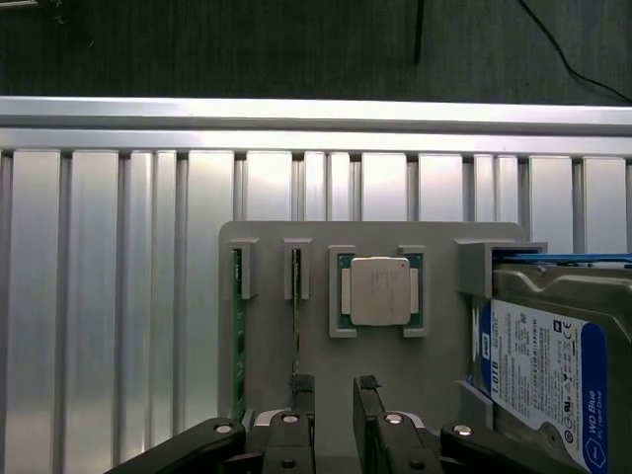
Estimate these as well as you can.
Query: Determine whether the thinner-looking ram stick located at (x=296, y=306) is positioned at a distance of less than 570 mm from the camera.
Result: Yes.
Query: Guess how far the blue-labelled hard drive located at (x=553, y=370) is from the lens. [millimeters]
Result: 173
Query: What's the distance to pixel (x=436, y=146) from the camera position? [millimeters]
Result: 274
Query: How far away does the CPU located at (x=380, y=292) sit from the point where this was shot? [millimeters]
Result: 246
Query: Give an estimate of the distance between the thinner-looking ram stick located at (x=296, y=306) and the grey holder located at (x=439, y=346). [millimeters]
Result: 101
